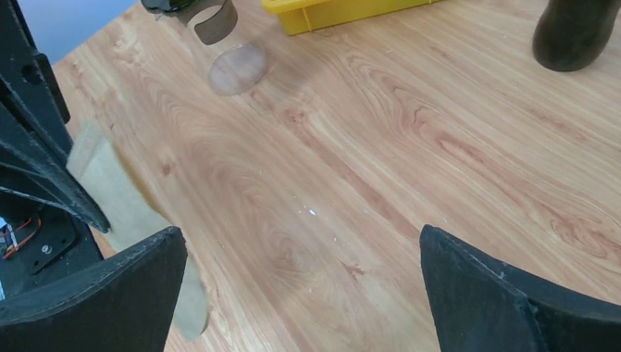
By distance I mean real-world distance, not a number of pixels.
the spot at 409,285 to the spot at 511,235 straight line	10 cm
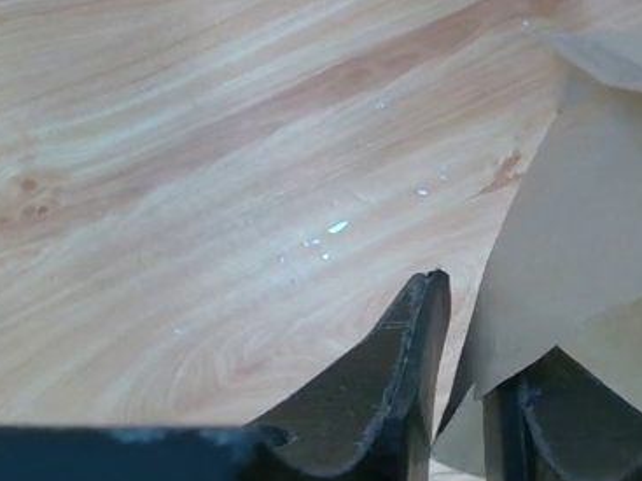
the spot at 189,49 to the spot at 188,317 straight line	11 cm
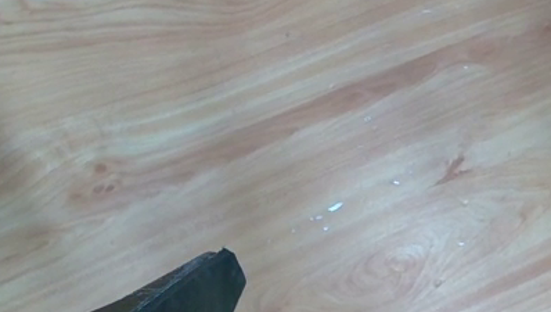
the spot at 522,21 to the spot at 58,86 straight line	27 cm
